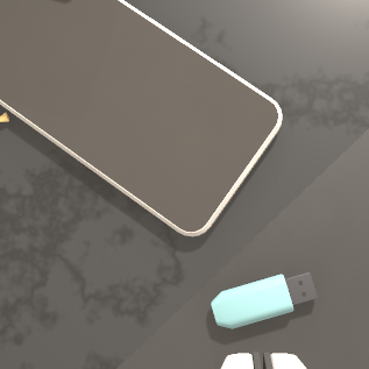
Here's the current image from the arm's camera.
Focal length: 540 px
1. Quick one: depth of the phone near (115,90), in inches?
Approximately 10.4 in.
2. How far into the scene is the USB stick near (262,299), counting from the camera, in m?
Approximately 0.242 m.
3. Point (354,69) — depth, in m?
Approximately 0.258 m.
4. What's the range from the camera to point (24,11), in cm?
Approximately 27.5 cm.
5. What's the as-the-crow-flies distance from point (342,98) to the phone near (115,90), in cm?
Approximately 10.9 cm.
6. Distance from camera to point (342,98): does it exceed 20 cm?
Yes.
